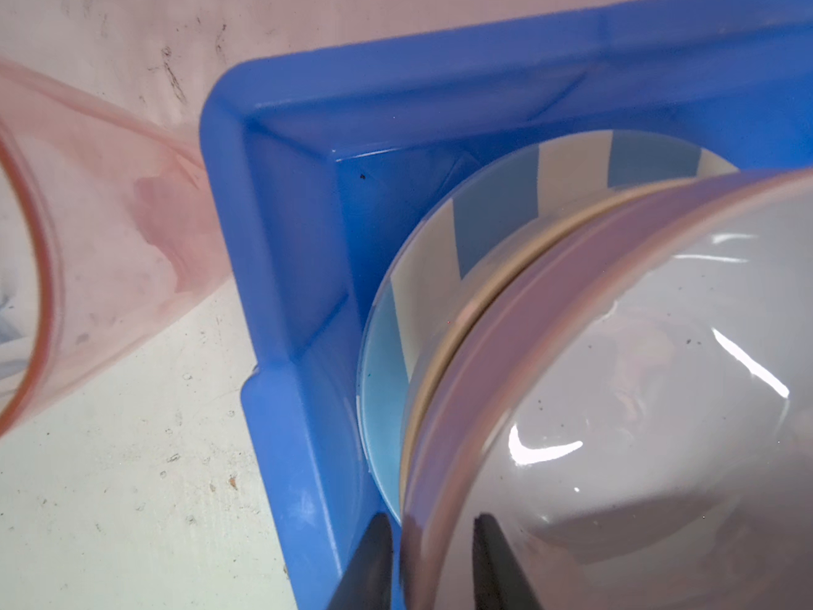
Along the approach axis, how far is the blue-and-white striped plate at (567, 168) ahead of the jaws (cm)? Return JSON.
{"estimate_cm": 10.1}
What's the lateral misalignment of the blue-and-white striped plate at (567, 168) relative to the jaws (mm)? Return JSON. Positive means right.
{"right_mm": 53}
